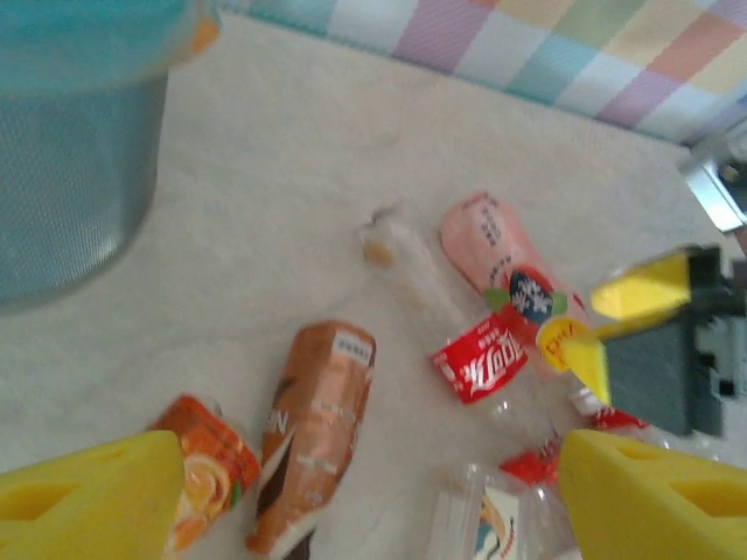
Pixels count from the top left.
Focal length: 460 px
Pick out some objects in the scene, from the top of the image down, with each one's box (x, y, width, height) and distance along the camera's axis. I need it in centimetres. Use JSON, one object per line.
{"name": "checkered cloth", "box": [219, 0, 528, 145], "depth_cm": 64.2}
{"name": "blue mesh basket", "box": [0, 0, 207, 304], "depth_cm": 13.9}
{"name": "pink bottle", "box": [440, 192, 148, 184], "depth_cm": 39.6}
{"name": "clear bottle with red label", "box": [359, 202, 195, 245], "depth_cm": 32.9}
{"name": "orange snack packet", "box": [151, 394, 108, 160], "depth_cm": 23.0}

